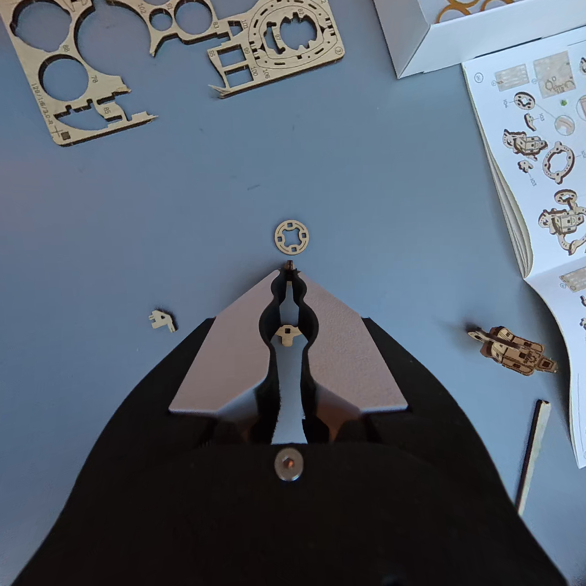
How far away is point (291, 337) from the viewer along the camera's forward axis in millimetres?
158

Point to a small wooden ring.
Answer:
[291,237]

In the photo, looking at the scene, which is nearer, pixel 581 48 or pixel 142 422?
pixel 142 422

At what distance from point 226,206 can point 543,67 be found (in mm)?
238

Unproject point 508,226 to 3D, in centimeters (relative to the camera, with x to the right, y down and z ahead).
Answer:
(15.1, -4.6, 17.3)

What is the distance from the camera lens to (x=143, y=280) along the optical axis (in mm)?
150

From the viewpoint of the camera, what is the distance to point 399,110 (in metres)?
0.16

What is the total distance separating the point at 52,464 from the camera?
0.15 metres

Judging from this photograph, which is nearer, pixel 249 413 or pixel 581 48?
pixel 249 413

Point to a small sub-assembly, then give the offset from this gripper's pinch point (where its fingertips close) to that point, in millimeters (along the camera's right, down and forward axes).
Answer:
(513,352), offset (141, 51, 2)

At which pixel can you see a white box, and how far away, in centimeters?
[444, 38], 13.9 centimeters

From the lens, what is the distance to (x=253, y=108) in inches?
6.06

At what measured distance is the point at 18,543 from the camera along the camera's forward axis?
0.15 m

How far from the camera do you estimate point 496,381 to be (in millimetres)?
175

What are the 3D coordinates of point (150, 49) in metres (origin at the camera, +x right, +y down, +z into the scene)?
(-0.084, -0.143, 0.144)

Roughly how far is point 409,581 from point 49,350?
0.19 m

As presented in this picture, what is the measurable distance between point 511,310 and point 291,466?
20.0cm

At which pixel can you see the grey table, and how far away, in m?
(222, 196), 0.153 m

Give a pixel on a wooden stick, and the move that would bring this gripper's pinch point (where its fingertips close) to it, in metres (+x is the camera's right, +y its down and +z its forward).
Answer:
(532, 456), offset (0.173, 0.130, 0.022)

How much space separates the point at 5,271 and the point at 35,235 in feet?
0.09

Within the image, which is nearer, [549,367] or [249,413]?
[249,413]

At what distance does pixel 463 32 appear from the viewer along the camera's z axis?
14.1 cm

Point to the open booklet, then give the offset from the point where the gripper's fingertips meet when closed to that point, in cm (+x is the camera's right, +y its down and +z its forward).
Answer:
(523, 190), offset (15.5, -5.5, 1.1)
